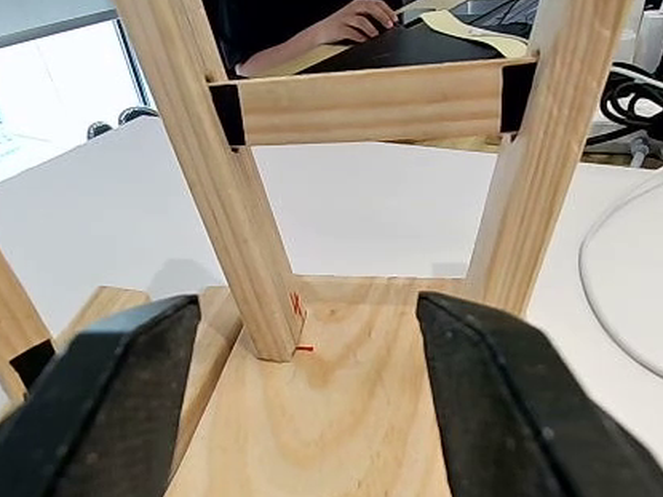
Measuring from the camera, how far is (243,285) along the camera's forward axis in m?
0.215

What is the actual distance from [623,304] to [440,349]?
227 mm

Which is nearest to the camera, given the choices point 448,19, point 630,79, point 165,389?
point 165,389

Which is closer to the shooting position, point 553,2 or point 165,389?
point 165,389

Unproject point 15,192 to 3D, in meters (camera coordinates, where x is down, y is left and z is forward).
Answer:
(-0.058, 0.328, 0.493)

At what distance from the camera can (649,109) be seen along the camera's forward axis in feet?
1.395

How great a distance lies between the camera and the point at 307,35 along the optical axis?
3.211 ft

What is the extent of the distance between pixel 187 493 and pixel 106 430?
0.135 meters

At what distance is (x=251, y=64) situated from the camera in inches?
42.39

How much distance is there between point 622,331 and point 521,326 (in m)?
0.218

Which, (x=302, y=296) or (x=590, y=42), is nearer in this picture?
(x=590, y=42)

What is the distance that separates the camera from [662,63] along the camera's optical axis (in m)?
0.457

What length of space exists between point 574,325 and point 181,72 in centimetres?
22.7

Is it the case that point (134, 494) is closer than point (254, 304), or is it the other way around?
point (134, 494)

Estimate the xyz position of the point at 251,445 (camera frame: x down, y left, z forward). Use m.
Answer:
(0.079, 0.032, 0.190)

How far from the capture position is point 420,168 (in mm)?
436

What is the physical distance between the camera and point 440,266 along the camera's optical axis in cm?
31.6

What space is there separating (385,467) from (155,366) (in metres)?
0.126

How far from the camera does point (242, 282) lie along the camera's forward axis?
214 millimetres

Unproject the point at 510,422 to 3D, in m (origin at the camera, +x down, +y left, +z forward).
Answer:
(0.022, -0.023, 0.062)

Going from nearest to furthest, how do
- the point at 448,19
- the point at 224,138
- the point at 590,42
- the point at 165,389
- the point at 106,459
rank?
the point at 106,459 < the point at 165,389 < the point at 590,42 < the point at 224,138 < the point at 448,19

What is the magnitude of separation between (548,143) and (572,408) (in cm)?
12.2

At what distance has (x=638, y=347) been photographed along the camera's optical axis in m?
0.245
